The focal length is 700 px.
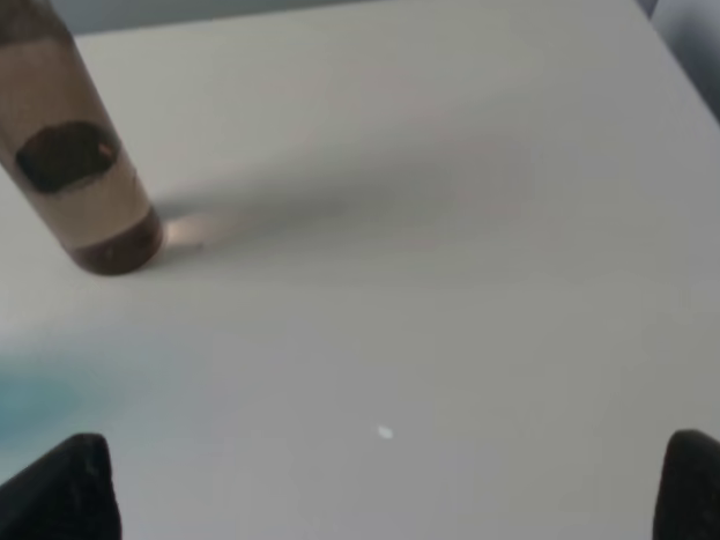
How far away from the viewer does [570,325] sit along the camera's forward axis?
396mm

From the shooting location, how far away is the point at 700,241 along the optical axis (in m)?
0.43

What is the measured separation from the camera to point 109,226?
0.40 meters

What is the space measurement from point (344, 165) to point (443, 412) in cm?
18.5

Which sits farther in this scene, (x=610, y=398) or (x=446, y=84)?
(x=446, y=84)

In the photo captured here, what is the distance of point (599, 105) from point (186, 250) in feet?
0.98

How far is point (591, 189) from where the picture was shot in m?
0.45

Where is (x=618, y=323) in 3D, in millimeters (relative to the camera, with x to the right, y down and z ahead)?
(145, 30, 396)

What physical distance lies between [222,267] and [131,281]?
2.11 inches

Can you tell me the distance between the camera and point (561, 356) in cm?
38.4

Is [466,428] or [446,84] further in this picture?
[446,84]

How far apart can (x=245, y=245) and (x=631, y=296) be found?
0.757ft

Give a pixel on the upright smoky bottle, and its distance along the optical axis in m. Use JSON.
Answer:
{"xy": [78, 168], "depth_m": 0.357}

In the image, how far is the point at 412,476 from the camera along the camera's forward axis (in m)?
0.35

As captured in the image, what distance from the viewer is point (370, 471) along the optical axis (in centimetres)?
35.0

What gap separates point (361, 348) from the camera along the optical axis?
1.286ft

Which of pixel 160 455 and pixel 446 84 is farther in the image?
pixel 446 84

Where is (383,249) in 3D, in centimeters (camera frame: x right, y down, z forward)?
(1.4, -1.3, 43.2)
